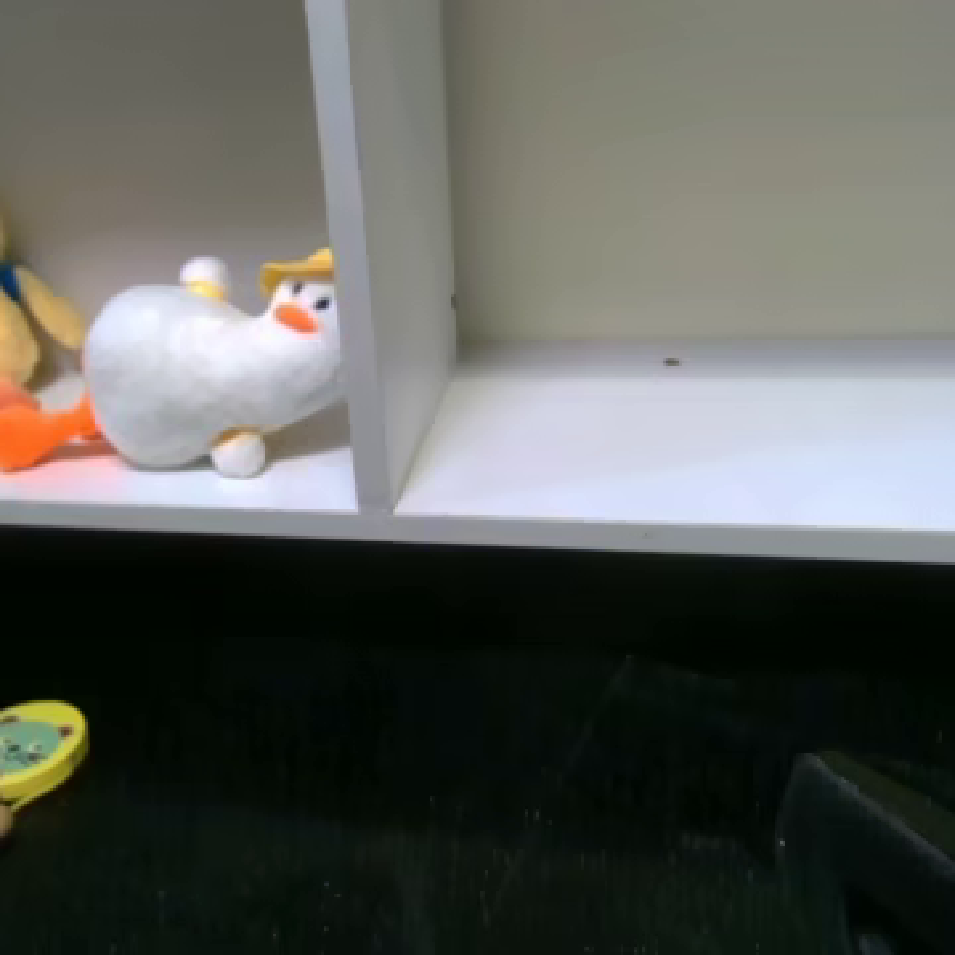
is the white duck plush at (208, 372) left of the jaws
Yep.
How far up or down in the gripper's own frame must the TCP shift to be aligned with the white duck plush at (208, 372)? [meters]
Down by 0.045 m.
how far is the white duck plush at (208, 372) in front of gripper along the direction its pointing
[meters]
0.238 m.
